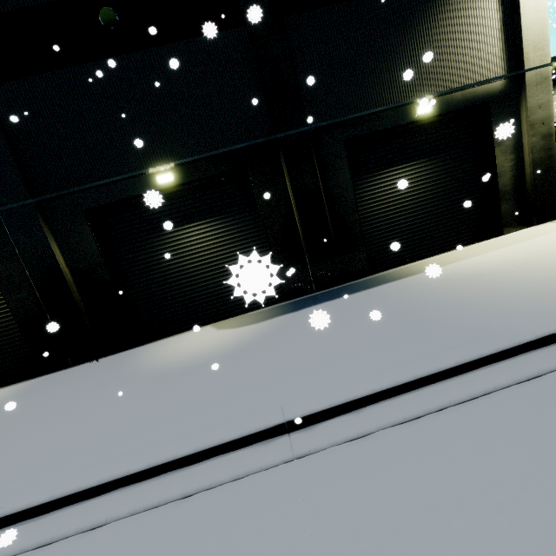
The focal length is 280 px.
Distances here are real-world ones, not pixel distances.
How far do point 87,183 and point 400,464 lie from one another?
961 cm

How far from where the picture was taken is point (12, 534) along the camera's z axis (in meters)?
3.16

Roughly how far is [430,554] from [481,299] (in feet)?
15.7

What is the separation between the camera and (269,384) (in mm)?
4777

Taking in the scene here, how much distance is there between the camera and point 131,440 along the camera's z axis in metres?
4.34

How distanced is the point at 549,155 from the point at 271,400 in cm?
1193

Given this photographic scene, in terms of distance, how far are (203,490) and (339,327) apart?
385cm

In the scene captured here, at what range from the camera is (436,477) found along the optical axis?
2832mm

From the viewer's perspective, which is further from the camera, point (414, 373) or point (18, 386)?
point (18, 386)

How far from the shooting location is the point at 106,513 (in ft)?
11.1

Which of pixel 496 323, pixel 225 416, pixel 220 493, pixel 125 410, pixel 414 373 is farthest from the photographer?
pixel 125 410

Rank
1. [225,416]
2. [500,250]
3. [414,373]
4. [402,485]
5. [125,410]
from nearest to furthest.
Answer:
[402,485] < [414,373] < [225,416] < [125,410] < [500,250]

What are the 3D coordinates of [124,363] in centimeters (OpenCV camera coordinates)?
(-422, 235, 764)

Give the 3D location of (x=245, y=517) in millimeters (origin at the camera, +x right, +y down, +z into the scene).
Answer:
(-348, 2559, 2973)

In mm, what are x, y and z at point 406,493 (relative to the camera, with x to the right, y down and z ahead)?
(1274, 2146, 2764)

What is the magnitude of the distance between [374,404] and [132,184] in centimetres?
829

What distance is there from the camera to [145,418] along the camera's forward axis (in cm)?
480

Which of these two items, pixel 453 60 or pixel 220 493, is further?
pixel 453 60

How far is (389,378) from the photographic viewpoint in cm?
402

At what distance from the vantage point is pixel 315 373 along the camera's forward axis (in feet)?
15.4

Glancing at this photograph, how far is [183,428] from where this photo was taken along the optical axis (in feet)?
13.9

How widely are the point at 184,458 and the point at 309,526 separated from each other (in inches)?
73.4

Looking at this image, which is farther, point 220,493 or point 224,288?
point 224,288
